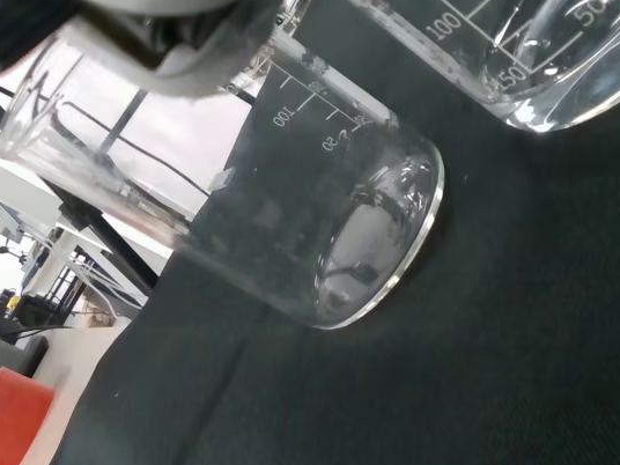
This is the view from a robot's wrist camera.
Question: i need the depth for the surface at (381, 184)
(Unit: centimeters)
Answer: 18.6

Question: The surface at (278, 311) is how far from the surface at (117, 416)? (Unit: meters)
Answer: 0.147

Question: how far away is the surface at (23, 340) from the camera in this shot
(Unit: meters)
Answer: 0.872

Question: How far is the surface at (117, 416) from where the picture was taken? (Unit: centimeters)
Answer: 34.9

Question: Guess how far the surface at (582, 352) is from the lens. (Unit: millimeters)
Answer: 115

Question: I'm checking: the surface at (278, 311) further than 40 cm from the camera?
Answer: no

